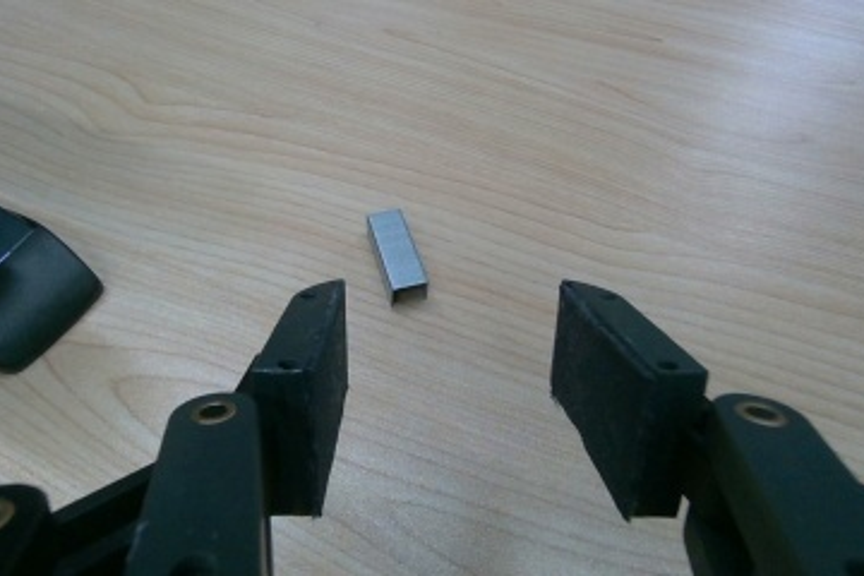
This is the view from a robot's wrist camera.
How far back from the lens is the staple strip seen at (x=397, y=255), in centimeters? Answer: 17.6 cm
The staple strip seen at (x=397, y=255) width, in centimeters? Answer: 1.3 cm
